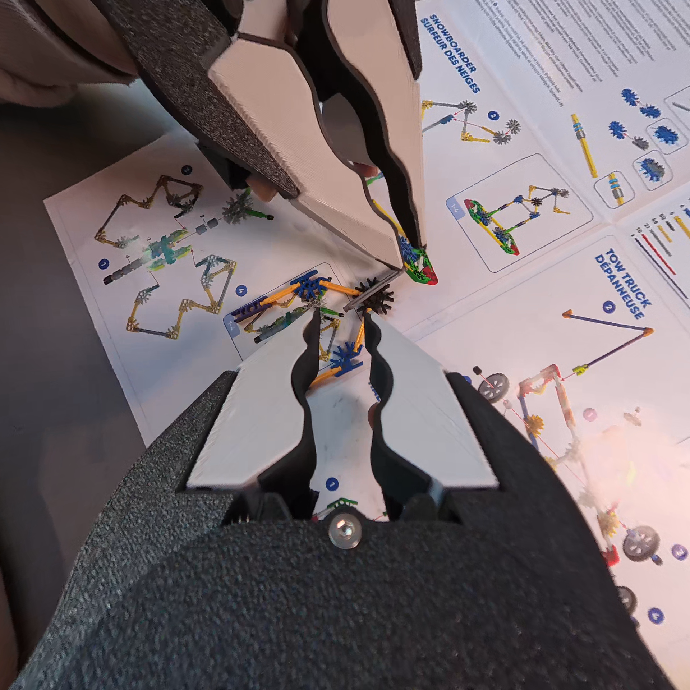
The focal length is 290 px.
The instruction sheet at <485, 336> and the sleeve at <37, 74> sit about 26 cm from each other.
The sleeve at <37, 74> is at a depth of 14 cm.
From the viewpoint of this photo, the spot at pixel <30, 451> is 16 cm away.
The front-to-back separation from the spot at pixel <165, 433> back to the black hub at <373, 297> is 9 cm.
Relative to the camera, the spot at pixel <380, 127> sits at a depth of 11 cm.
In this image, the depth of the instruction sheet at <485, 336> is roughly 16 cm.
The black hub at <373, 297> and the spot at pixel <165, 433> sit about 12 cm from each other.
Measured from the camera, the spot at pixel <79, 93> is 19 cm away.
